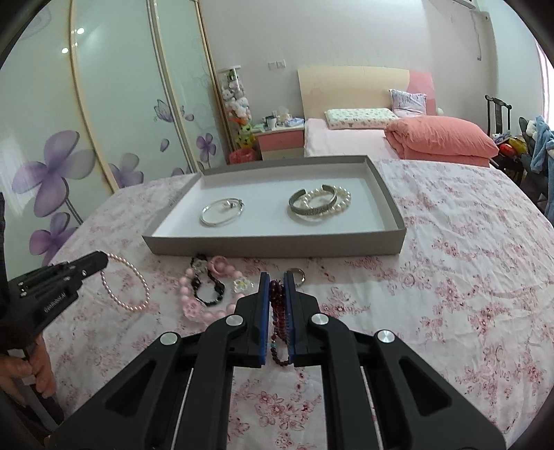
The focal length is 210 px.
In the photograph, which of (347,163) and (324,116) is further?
(324,116)

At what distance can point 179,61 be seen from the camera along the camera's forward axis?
1257mm

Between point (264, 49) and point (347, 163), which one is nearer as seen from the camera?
point (347, 163)

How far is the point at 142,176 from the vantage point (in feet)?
3.612

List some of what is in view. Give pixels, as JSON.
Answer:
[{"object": "white pearl bracelet", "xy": [343, 203]}, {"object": "pink pearl bracelet", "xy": [126, 287]}, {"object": "metal cuff", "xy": [311, 204]}]

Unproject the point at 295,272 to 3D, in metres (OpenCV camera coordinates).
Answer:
(0.019, 0.049, 0.212)

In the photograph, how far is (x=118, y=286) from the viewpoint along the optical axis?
0.758 feet

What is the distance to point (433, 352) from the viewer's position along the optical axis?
0.113 meters

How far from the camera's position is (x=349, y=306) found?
170 mm

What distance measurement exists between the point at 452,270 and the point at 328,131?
1658 millimetres

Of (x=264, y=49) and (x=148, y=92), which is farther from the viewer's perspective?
(x=264, y=49)

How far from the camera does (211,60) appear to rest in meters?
1.701

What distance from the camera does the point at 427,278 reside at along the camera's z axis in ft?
0.556

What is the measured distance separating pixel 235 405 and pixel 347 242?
17.6 centimetres

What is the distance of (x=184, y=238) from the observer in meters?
0.234

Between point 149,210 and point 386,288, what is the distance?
1.434ft

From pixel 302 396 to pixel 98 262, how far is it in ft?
0.715

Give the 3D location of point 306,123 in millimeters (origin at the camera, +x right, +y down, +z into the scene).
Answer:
(285, -957, 1858)
